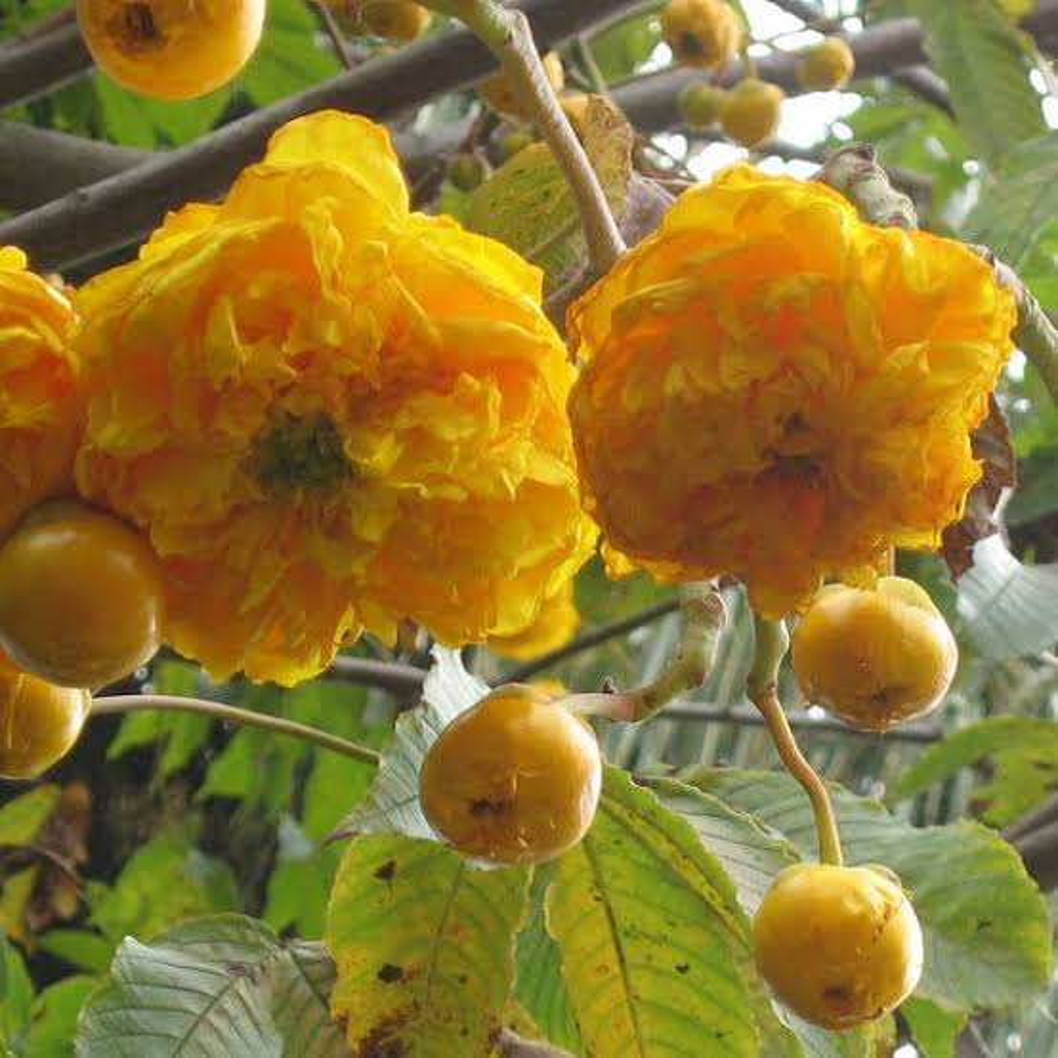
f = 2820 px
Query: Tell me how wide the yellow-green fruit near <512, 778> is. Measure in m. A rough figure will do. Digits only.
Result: 0.03
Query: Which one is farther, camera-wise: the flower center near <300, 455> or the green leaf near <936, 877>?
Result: green leaf
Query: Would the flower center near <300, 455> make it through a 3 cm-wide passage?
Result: Yes.
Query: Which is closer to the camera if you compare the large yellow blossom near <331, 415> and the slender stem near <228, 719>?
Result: large yellow blossom
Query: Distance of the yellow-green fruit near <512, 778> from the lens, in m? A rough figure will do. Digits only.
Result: 0.52
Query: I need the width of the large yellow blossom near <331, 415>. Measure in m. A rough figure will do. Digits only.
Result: 0.09
